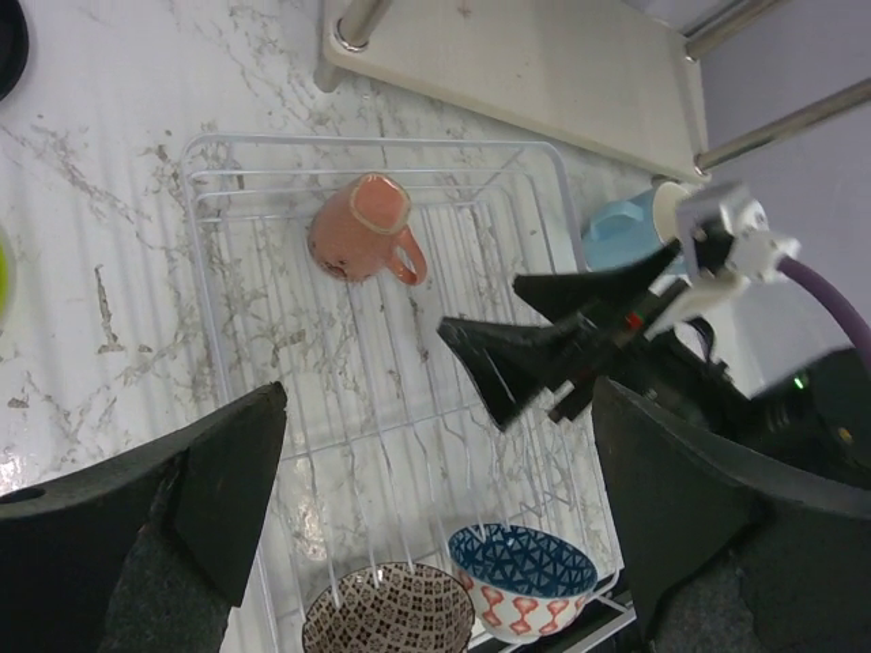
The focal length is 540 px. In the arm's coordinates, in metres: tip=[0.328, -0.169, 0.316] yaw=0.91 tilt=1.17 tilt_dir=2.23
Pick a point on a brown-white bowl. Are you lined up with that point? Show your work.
Brown-white bowl: pixel (418, 611)
Going straight down, the gripper lands at: (240, 430)
Error right in the picture ≈ 0.133 m
Error up in the picture ≈ -0.135 m
Picture right, in the arm's axes = (cos(yaw), sin(yaw)) = (cos(0.91), sin(0.91)) = (0.614, 0.790)
Picture up, in the arm's axes = (-sin(yaw), cos(yaw)) = (-0.790, 0.614)
Move = error right × picture right + error up × picture up = 0.133 × (0.614, 0.790) + (-0.135) × (-0.790, 0.614) = (0.188, 0.022) m
New position = tip + move = (0.328, -0.169) + (0.188, 0.022) = (0.516, -0.147) m
Length of the move = √(0.188² + 0.022²) = 0.189 m
Lined up (within 0.02 m)? 0.189 ≥ 0.02, so no
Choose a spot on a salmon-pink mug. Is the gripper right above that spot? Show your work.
Salmon-pink mug: pixel (358, 231)
Going straight down, the gripper lands at: (240, 430)
Error right in the picture ≈ 0.051 m
Error up in the picture ≈ 0.135 m
Picture right, in the arm's axes = (cos(yaw), sin(yaw)) = (cos(0.91), sin(0.91)) = (0.614, 0.790)
Picture up, in the arm's axes = (-sin(yaw), cos(yaw)) = (-0.790, 0.614)
Move = error right × picture right + error up × picture up = 0.051 × (0.614, 0.790) + 0.135 × (-0.790, 0.614) = (-0.075, 0.123) m
New position = tip + move = (0.328, -0.169) + (-0.075, 0.123) = (0.253, -0.046) m
Length of the move = √((-0.075)² + 0.123²) = 0.144 m
Lined up (within 0.02 m)? 0.144 ≥ 0.02, so no
